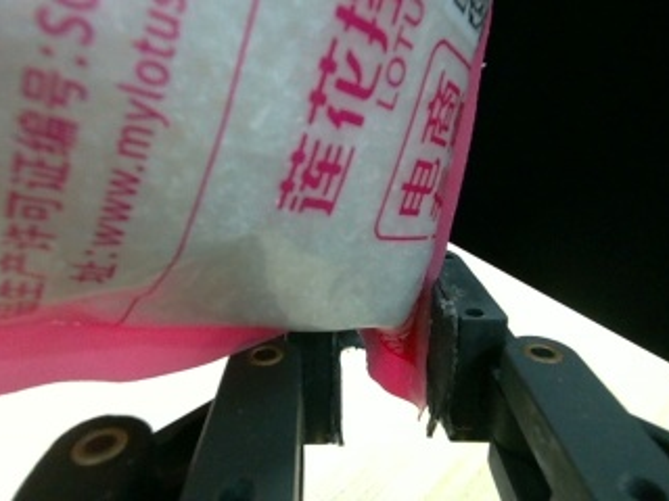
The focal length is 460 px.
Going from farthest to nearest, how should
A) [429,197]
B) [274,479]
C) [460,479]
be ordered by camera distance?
[460,479], [429,197], [274,479]

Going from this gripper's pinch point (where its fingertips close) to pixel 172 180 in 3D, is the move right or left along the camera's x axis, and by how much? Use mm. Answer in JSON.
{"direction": "left", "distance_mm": 29}

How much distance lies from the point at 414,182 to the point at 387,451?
141mm

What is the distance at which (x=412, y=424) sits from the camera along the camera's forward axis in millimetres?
195

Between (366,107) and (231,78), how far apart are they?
0.061 ft

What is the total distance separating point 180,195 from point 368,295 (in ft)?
0.118

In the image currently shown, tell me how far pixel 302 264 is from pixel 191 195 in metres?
0.020

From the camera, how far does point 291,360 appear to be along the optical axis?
2.79 inches

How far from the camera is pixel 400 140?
6.4 cm

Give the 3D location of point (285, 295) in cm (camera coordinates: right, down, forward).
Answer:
(-0.7, 0.7, 6.9)

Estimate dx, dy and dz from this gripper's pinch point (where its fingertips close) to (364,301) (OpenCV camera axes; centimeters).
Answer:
(-0.6, 0.1, -3.7)

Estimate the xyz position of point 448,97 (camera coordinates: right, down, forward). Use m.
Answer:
(0.017, -0.023, 0.066)

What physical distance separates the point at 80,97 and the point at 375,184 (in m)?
0.038

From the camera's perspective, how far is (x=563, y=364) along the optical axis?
69 mm

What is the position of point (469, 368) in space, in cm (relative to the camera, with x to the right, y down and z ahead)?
(2.3, 2.0, 7.6)

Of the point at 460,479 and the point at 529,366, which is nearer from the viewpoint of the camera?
the point at 529,366

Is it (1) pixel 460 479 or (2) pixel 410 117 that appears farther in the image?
(1) pixel 460 479

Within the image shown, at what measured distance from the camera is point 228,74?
0.158 ft

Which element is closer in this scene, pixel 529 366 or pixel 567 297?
pixel 529 366

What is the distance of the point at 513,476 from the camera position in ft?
0.221

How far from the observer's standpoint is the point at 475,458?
186 mm

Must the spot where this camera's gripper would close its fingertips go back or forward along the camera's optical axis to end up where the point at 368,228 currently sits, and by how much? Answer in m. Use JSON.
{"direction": "back", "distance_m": 0.044}

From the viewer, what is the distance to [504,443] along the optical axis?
2.87 inches

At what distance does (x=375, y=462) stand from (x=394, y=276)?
0.402 ft

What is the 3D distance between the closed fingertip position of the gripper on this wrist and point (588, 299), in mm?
280

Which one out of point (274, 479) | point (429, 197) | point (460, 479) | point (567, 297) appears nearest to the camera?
point (274, 479)

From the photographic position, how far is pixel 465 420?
79mm
